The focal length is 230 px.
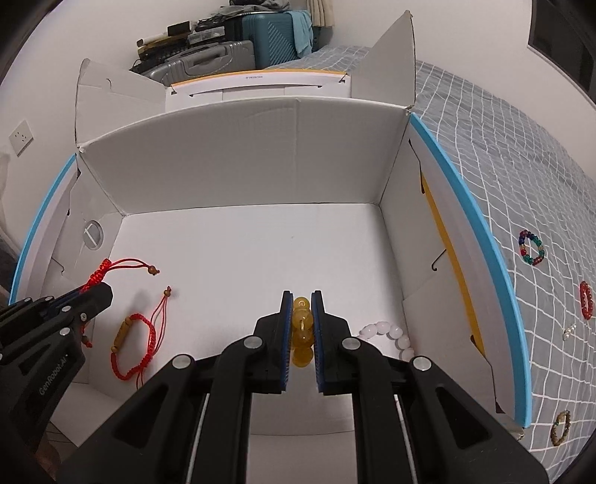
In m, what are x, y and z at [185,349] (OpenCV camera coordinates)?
(-0.102, 0.091, 0.161)

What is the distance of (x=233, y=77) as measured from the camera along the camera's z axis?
12.34 inches

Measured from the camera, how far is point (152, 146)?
0.165 metres

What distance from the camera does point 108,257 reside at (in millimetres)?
203

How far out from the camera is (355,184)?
0.733 ft

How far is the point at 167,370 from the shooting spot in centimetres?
5.5

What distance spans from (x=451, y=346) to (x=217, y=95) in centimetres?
46.0

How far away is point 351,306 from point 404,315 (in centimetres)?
5.0

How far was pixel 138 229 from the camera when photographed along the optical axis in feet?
0.739

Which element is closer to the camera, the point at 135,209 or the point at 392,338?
the point at 392,338

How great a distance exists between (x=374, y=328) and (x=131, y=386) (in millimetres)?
229

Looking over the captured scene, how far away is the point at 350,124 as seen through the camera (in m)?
0.167

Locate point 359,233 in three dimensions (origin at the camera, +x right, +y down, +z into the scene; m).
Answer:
(0.055, -0.009, 0.227)

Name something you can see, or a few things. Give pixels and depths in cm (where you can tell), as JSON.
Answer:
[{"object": "pale pink bead bracelet", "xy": [391, 335]}, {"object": "red bead bracelet", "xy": [585, 299]}, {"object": "grey checked bed", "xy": [522, 167]}, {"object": "yellow bead bracelet", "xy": [301, 335]}, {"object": "multicoloured bead bracelet", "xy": [532, 247]}, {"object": "box", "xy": [242, 156], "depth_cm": 19.0}]

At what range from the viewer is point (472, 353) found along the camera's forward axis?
90 mm

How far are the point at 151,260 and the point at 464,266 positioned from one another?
0.271m

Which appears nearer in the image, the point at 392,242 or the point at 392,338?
the point at 392,338
